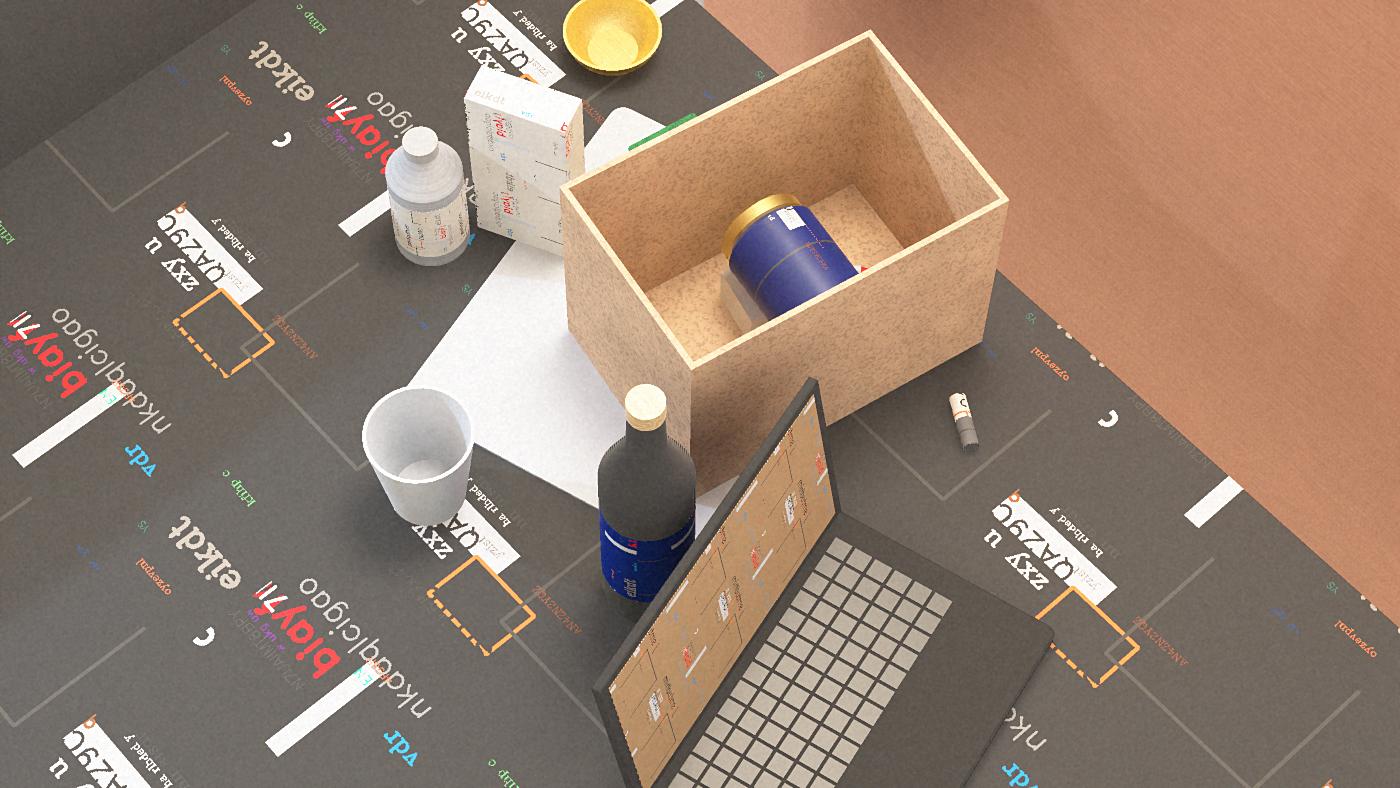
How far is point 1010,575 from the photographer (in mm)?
2261

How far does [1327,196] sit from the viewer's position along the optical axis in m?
2.46

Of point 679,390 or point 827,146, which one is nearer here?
point 679,390

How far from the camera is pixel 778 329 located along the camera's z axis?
83.76 inches

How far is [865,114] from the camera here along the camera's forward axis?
2345mm

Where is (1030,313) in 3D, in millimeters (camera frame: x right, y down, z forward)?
(290, -71, 2388)

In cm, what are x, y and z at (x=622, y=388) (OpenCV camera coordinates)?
(-6.6, -0.5, 230.5)

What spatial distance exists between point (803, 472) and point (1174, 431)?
363 millimetres

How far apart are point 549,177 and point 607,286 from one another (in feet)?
0.51

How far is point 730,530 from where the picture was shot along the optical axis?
2.08 m

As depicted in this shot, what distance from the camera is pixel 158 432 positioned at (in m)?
2.32

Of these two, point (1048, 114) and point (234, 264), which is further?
point (1048, 114)

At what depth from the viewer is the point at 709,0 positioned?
3195 mm

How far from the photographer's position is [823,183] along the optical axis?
2.42 metres

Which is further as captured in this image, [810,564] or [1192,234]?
[1192,234]

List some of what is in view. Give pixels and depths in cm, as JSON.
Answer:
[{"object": "bottle", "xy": [644, 505], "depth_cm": 206.2}, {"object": "cup", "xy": [421, 451], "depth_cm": 229.4}]

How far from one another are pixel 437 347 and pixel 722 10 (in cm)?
95.4

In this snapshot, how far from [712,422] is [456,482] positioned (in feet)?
0.71
